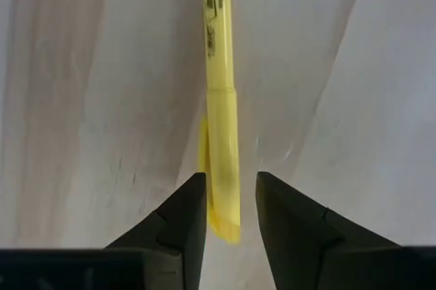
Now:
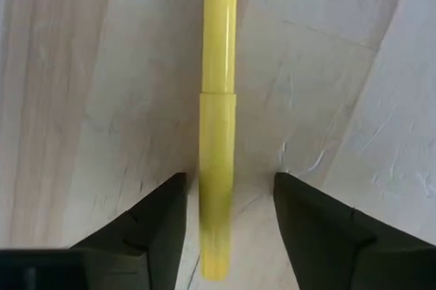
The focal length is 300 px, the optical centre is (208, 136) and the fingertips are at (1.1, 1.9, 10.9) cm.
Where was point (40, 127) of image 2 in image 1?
[43, 127]
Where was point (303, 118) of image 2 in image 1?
[276, 115]
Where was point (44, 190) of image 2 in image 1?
[48, 189]
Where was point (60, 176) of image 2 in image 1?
[62, 174]
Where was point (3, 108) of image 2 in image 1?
[8, 106]
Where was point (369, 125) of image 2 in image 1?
[329, 123]
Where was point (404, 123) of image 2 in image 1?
[356, 121]
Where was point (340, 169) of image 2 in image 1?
[305, 161]
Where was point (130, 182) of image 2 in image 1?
[123, 178]
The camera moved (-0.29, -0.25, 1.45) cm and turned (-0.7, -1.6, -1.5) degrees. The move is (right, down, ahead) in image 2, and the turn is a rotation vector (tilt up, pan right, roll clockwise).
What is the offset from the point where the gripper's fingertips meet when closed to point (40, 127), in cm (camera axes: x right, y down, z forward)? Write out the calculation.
In image 1: (43, 127)
Lens distortion: small
Corrected for the turn = (43, 127) rotated by (0.7, 1.6, 1.5) degrees = (54, 119)
Disparity in x = 54 - 40 = 14 px
Pixels from centre = 54 - 208 = -154 px
Depth = (focal length × move right - pixels from centre × move ahead) / disparity = (300 × (-0.29) - (-154) × 1.45) / 14 = (-87 - (-223.3)) / 14 = 136.3 / 14 = 9.7 cm
Right of the camera = (x - centre x) × depth / focal length = (40 - 208) × 9.7 / 300 = -5.4 cm
Down from the camera = (y - centre y) × depth / focal length = (127 - 136) × 9.7 / 300 = -0.3 cm
Offset = (right, down, depth) - fingertips = (-5.4, -0.3, 9.7) - (1.1, 1.9, 10.9) = (-6.5, -2.2, -1.2) cm
Would closing now pinch that exact spot? no
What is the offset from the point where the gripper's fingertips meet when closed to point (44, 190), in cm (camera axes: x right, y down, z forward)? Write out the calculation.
In image 1: (48, 189)
Lens distortion: small, but there's too little parallax to triangulate reliably
Depth ≈ 11.1 cm
Right of the camera = (x - centre x) × depth / focal length = (44 - 208) × 11.1 / 300 = -6.1 cm
Down from the camera = (y - centre y) × depth / focal length = (190 - 136) × 11.1 / 300 = 2.0 cm
Offset = (right, down, depth) - fingertips = (-6.1, 2.0, 11.1) - (1.1, 1.9, 10.9) = (-7.2, 0.1, 0.2) cm
Would closing now pinch that exact spot? no
